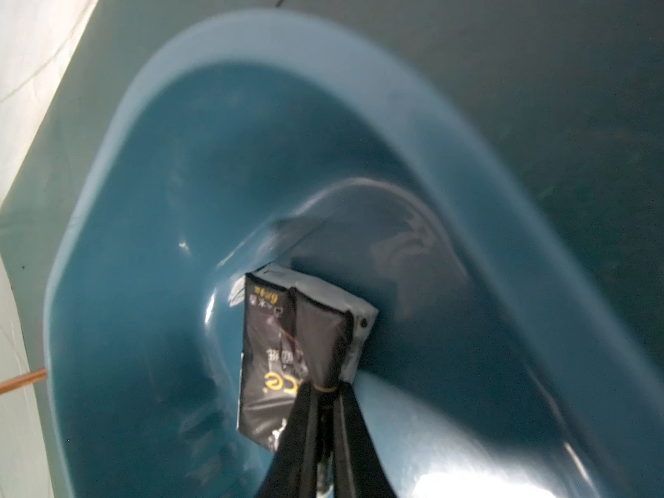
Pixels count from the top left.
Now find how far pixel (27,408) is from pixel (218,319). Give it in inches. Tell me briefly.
Roughly 22.7 inches in a straight line.
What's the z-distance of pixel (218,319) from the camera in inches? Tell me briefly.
Close to 5.5 inches.
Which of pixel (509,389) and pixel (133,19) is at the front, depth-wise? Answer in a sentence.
The closer one is pixel (509,389).
